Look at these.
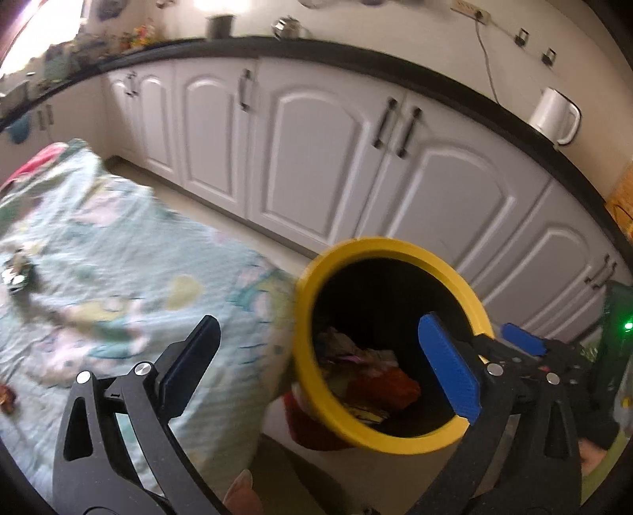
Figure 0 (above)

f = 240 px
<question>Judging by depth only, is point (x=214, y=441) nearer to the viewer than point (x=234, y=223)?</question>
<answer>Yes.</answer>
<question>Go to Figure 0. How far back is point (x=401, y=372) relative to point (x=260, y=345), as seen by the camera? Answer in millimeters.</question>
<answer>Subtracting the depth of point (x=260, y=345) from that of point (x=401, y=372) gives 178mm.</answer>
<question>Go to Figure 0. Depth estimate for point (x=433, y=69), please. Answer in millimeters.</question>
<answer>Point (x=433, y=69) is at a depth of 355mm.</answer>
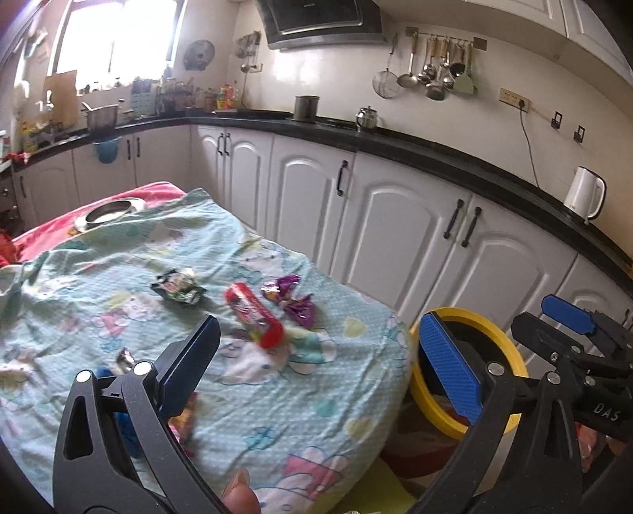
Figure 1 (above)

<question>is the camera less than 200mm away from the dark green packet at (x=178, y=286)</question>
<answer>No.</answer>
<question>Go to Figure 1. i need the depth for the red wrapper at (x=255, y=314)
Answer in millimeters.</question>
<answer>The red wrapper at (x=255, y=314) has a depth from the camera of 249mm.</answer>
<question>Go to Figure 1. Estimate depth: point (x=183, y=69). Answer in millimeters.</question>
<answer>The camera depth at point (x=183, y=69) is 1366mm.</answer>
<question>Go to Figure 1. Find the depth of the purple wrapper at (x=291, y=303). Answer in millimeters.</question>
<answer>The purple wrapper at (x=291, y=303) has a depth from the camera of 299mm.</answer>
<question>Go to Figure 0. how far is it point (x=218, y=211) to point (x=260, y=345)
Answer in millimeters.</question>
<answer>Measured point to point, point (x=218, y=211) and point (x=260, y=345) are 961mm apart.</answer>
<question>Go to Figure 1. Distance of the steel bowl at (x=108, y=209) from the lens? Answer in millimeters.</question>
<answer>Seen from the camera, the steel bowl at (x=108, y=209) lies at a depth of 428mm.</answer>
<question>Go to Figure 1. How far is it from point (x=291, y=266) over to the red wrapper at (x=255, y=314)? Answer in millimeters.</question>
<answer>The estimated distance from the red wrapper at (x=255, y=314) to point (x=291, y=266) is 141mm.</answer>
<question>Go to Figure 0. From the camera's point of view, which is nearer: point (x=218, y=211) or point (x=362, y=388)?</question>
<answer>Between point (x=362, y=388) and point (x=218, y=211), the nearer to the camera turns out to be point (x=362, y=388).</answer>
